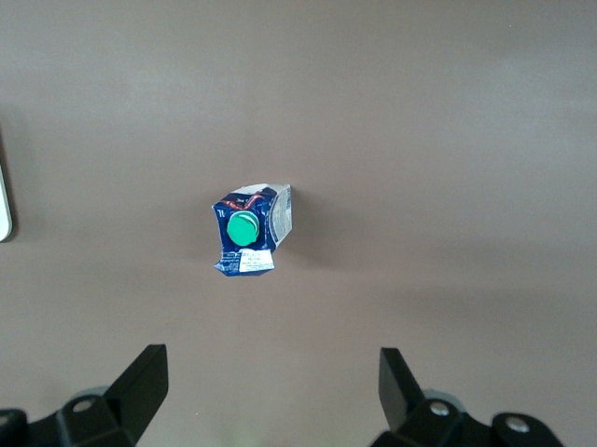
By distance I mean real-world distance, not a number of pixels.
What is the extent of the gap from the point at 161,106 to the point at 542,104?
1.788 feet

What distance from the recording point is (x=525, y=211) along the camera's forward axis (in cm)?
53.0

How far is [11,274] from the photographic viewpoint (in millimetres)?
610

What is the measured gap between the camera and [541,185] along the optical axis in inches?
20.52

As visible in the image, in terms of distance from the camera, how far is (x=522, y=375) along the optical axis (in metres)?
0.585

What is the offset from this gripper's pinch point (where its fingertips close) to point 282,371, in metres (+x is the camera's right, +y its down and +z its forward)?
(-0.021, 0.190, 0.450)

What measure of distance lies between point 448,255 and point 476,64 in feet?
0.904

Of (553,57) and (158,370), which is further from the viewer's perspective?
(553,57)

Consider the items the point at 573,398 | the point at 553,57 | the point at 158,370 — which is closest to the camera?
the point at 158,370

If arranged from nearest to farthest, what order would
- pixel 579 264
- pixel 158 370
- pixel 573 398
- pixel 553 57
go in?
pixel 158 370
pixel 553 57
pixel 579 264
pixel 573 398

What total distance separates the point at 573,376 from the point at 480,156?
15.52 inches

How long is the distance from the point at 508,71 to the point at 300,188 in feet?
1.088

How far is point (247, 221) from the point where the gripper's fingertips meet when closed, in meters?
0.207

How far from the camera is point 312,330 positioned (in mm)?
594

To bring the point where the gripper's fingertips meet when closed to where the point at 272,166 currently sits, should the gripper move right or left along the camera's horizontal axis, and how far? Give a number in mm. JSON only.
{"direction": "left", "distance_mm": 31}

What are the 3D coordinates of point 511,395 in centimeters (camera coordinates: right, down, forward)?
(35.0, 28.4, 59.4)

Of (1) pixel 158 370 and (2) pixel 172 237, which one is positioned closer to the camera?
(1) pixel 158 370

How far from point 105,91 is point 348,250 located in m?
0.437

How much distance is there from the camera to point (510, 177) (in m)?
0.522

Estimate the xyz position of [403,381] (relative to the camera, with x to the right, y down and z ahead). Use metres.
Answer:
(0.034, 0.052, 0.120)

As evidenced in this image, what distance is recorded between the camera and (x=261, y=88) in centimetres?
52.0

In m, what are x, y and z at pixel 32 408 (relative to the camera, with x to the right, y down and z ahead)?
(-0.498, 0.341, 0.664)

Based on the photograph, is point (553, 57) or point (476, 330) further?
point (476, 330)

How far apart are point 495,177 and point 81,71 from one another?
0.631m

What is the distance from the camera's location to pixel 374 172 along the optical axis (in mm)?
534

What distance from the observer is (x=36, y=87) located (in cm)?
54.1

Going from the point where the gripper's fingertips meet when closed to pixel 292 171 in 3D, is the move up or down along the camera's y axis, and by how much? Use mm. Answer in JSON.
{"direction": "up", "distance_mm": 139}
